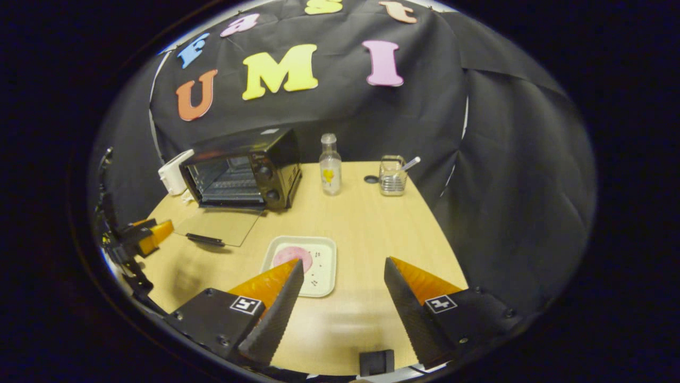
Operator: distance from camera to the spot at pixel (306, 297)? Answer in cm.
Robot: roughly 23.8 cm
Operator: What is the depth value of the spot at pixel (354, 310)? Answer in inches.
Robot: roughly 8.5 in
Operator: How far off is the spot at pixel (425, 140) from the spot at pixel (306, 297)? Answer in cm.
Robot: roughly 81.8 cm
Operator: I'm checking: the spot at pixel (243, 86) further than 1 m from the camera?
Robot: no
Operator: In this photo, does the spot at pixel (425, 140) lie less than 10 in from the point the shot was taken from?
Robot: no
